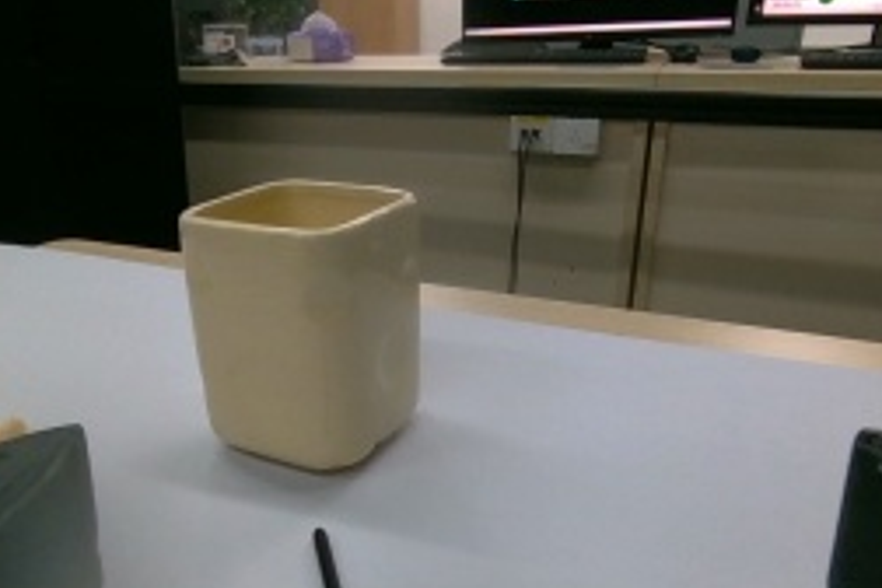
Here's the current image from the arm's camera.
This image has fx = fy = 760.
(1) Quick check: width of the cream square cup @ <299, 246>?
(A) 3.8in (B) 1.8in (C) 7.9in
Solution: A
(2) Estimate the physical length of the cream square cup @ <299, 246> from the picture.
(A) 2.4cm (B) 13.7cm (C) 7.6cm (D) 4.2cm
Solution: B
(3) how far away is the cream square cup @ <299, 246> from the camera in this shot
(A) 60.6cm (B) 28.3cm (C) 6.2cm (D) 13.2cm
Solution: B
